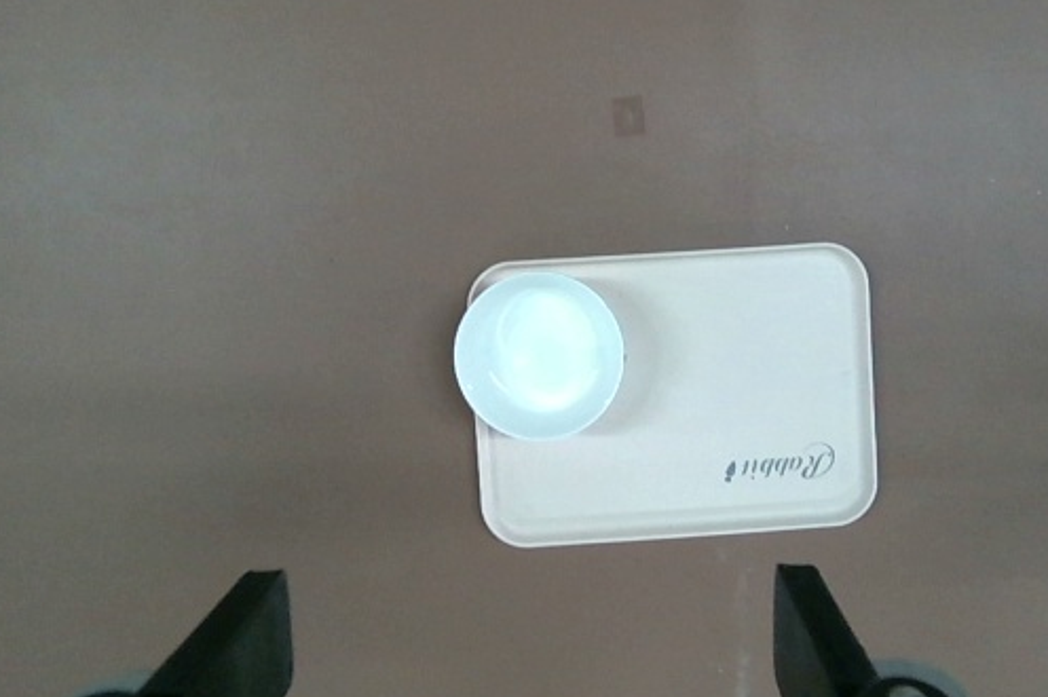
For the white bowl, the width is 11.9 cm.
